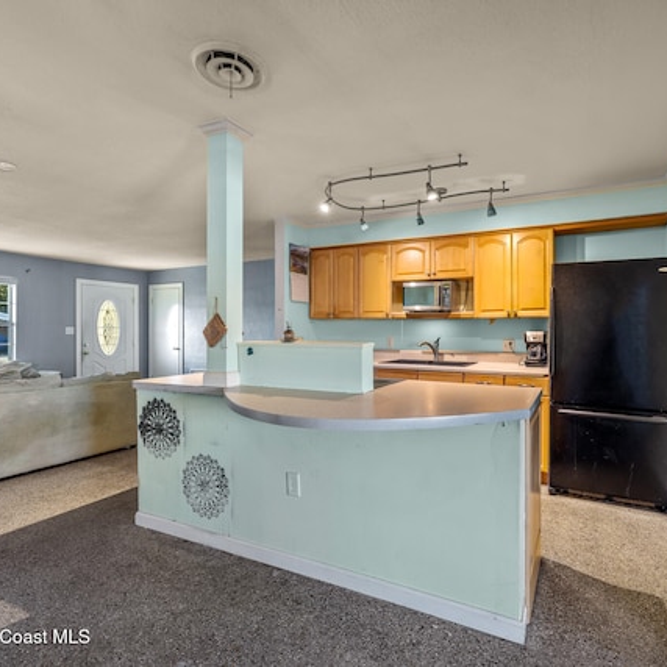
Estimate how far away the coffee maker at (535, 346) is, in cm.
377.9
